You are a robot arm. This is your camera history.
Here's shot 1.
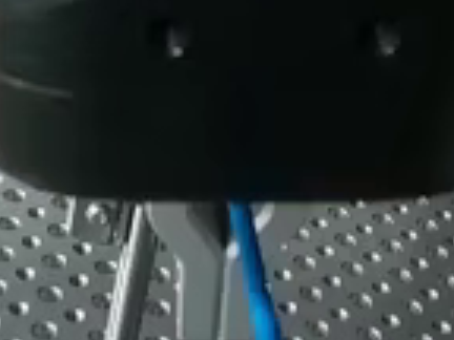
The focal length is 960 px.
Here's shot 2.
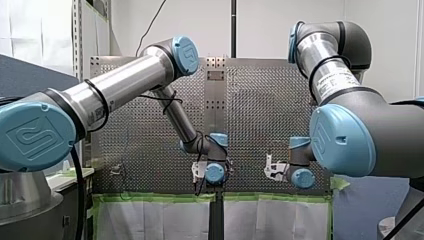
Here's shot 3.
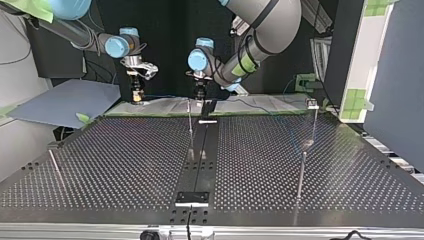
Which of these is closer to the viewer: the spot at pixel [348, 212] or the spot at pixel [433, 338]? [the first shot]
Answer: The spot at pixel [433, 338]
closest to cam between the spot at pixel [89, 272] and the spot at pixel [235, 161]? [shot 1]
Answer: The spot at pixel [235, 161]
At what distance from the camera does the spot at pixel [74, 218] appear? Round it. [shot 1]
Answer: Around 36 centimeters
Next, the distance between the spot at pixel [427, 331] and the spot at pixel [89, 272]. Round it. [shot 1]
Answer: Around 13 centimeters
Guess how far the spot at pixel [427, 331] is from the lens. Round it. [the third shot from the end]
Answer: Around 37 centimeters
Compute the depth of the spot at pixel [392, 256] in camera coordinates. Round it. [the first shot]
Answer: Around 41 centimeters
